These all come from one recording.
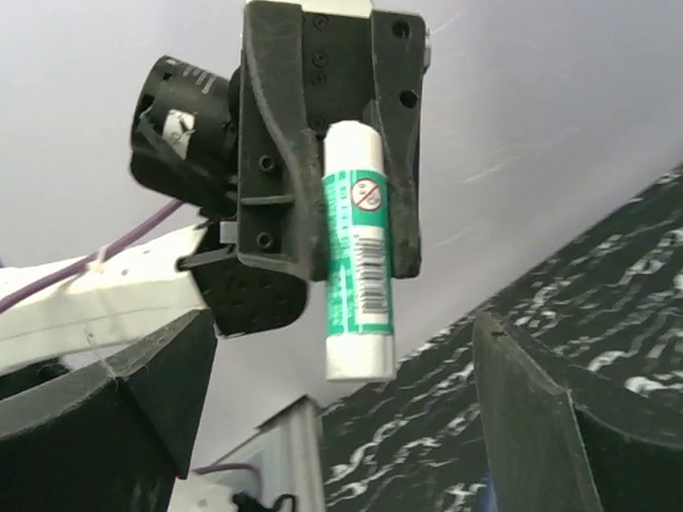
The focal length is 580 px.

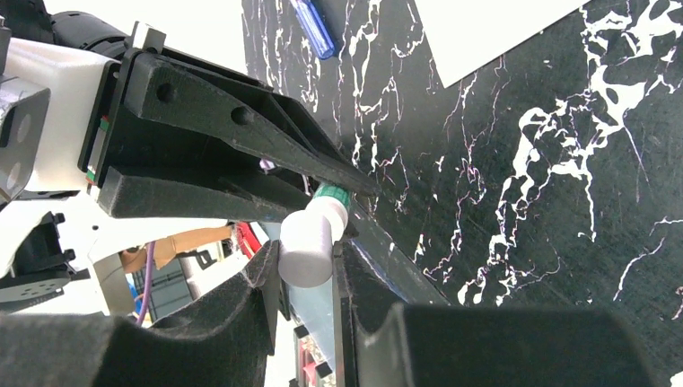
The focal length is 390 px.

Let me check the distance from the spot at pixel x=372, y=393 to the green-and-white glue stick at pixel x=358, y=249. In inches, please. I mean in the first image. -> 25.5
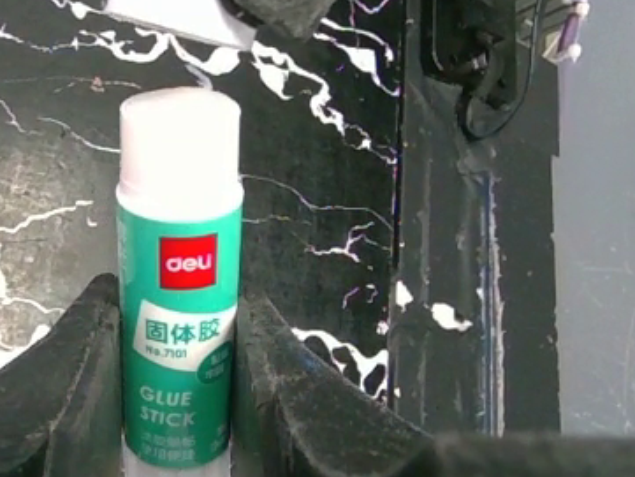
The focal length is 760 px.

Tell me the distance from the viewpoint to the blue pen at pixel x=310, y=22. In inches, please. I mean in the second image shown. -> 17.4
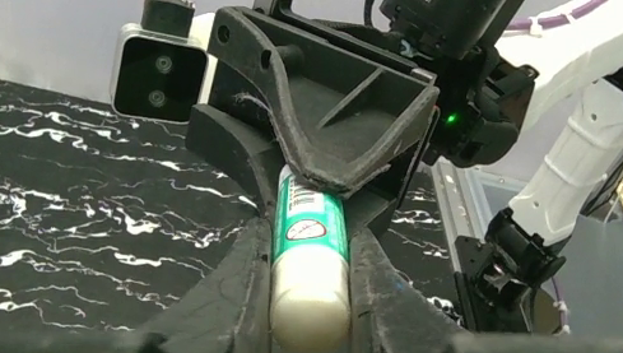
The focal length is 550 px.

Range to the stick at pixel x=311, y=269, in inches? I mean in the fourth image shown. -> 4.6
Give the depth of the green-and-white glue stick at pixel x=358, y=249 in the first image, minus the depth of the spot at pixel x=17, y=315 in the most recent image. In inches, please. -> 3.0
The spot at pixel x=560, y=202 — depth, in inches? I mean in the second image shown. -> 10.2
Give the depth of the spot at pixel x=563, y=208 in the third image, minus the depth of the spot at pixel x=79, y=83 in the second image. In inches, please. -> 13.2
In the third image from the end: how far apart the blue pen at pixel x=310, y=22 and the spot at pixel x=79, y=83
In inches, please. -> 13.3
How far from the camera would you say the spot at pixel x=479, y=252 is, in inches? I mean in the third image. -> 16.7
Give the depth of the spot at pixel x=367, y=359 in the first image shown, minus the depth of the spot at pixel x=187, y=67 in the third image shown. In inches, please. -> -6.6
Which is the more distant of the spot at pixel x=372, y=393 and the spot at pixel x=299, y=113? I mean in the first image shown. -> spot at pixel x=372, y=393
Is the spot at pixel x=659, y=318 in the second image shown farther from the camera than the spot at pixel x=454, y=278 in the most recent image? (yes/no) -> no
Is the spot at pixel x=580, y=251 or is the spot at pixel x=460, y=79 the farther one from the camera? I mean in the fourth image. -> spot at pixel x=580, y=251
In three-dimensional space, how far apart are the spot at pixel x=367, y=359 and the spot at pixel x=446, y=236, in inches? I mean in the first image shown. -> 25.3
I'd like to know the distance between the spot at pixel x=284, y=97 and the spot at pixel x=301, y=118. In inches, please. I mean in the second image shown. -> 0.6
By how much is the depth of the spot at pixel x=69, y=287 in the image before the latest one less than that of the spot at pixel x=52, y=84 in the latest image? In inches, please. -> 23.7
